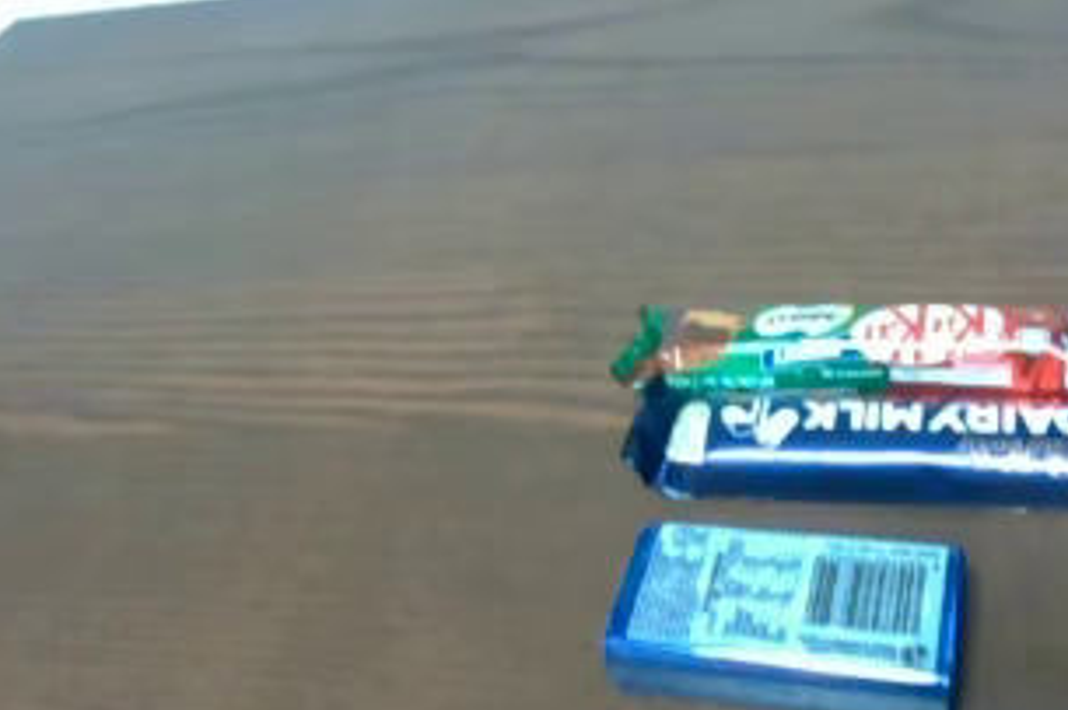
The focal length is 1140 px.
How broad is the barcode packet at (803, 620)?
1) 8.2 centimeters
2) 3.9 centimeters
2)
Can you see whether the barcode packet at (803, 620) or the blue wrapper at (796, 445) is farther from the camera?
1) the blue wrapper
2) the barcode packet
1)
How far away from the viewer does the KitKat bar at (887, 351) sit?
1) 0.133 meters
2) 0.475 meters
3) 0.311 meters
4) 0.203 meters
3)
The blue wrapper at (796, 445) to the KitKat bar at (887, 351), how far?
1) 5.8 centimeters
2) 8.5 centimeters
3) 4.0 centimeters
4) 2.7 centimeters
3)
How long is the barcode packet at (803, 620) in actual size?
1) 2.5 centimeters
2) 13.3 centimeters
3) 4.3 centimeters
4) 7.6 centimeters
4)
